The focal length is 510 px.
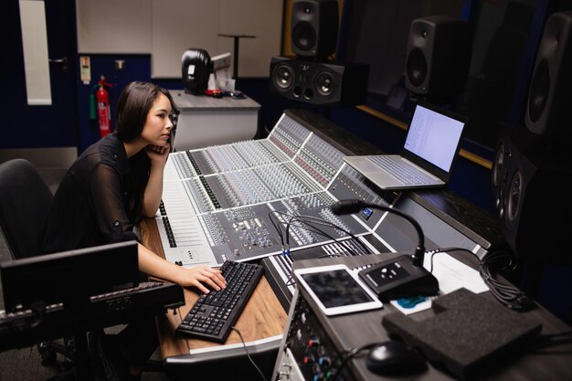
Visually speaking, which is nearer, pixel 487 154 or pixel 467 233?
pixel 467 233

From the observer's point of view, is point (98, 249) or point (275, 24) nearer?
point (98, 249)

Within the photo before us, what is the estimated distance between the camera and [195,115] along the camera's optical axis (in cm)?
322

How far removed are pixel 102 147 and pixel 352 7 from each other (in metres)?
2.76

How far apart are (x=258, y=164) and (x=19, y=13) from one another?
294 cm

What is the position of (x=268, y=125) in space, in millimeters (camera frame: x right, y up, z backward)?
(-173, 629, -4977)

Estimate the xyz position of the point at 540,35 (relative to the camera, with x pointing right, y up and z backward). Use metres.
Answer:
(1.17, 0.71, -2.36)

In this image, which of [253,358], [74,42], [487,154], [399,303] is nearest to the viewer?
[399,303]

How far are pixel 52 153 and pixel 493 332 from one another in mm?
4528

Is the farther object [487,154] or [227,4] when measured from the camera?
[227,4]

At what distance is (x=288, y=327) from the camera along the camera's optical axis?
1.30 m

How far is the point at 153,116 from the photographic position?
6.31ft

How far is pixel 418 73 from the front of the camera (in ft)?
7.02

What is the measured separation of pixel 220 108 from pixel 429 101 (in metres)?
1.52

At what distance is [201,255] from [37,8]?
3473 millimetres

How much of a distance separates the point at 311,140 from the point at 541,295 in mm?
1251

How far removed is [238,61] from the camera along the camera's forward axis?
4.72 m

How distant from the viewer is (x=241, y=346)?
4.56 ft

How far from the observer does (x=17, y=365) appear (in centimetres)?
227

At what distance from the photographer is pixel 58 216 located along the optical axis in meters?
1.84

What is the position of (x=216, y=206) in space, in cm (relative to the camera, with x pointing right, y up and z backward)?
(-29, -7, -212)

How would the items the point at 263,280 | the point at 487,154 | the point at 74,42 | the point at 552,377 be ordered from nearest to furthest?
the point at 552,377, the point at 263,280, the point at 487,154, the point at 74,42

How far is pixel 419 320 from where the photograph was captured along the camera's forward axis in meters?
1.09
